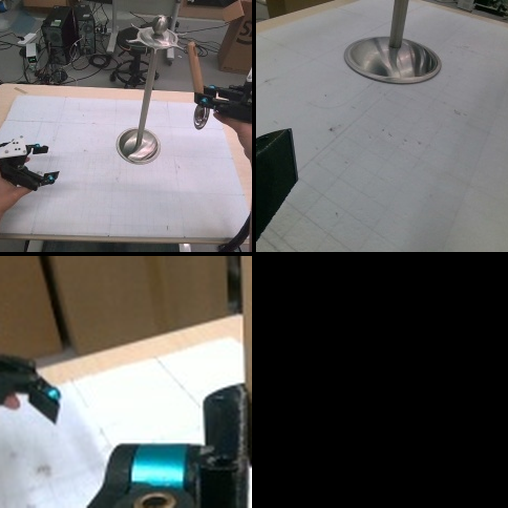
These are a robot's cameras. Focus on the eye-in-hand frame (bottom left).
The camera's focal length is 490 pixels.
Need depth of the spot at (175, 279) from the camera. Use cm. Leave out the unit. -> 227.0
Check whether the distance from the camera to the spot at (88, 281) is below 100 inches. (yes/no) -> Yes
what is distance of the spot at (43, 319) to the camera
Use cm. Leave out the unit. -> 230.4
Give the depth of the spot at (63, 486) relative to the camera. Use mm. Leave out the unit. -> 552
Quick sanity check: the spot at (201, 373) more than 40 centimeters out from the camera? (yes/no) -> Yes
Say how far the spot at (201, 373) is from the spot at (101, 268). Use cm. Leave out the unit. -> 152.8
